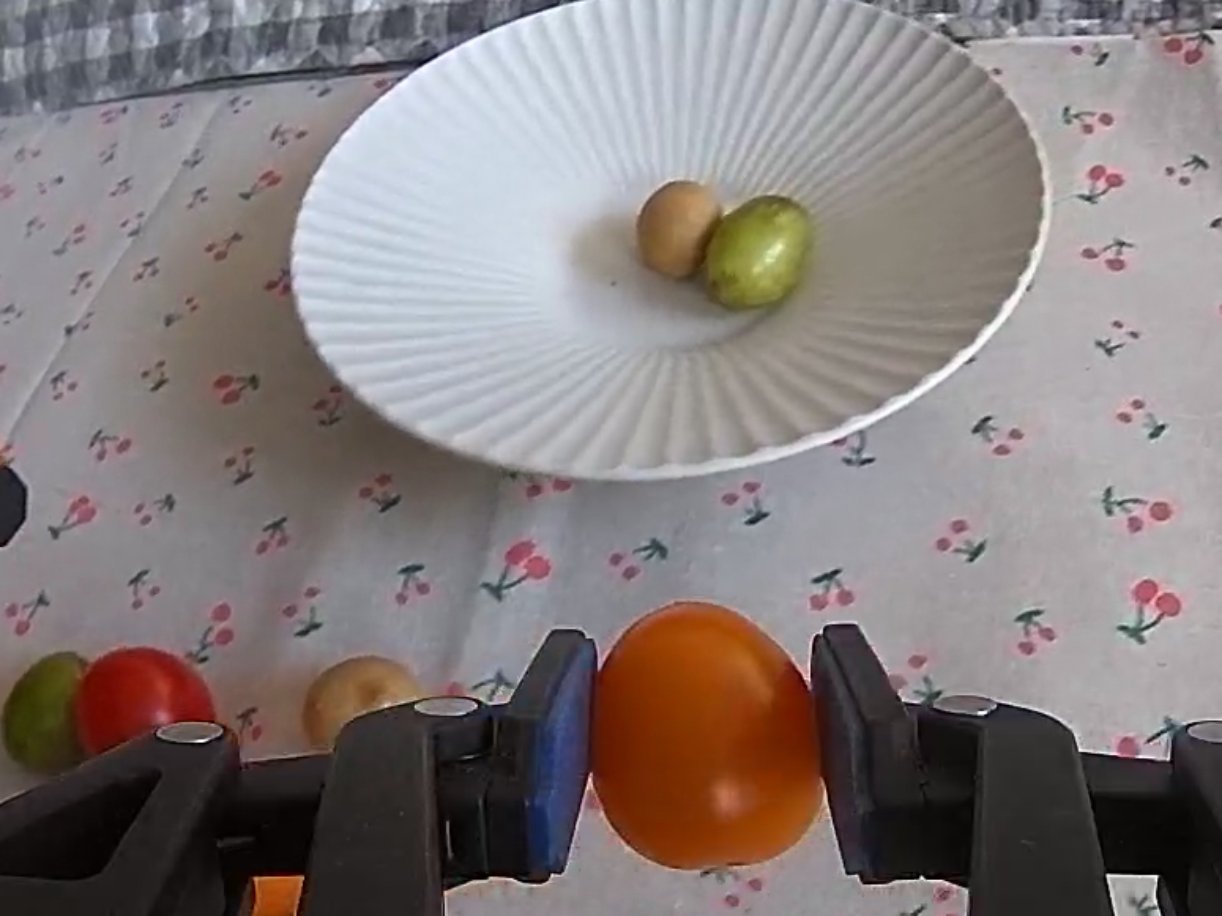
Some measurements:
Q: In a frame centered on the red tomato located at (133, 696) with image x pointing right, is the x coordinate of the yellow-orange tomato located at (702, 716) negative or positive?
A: positive
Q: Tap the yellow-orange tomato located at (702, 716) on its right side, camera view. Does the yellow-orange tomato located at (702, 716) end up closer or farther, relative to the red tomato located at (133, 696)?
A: closer
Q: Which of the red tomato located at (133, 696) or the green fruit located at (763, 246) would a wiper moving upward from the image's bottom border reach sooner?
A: the red tomato
